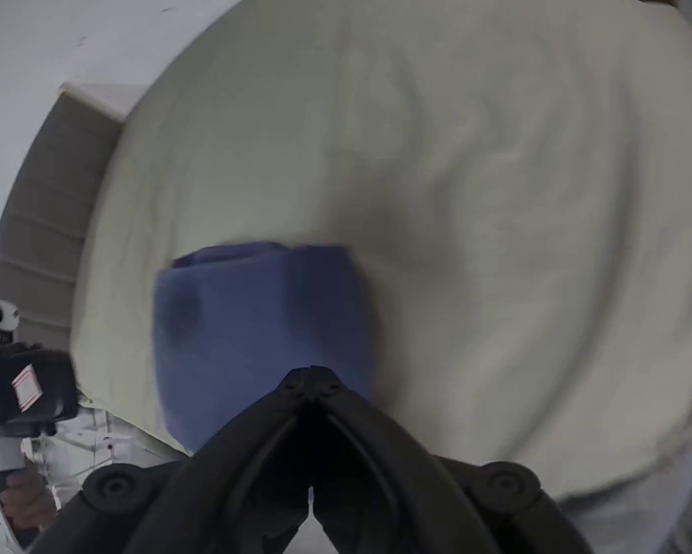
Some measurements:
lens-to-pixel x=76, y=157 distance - 677 millimeters
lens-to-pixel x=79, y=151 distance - 688 millimeters
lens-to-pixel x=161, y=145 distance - 485 millimeters
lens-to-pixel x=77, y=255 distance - 686 millimeters
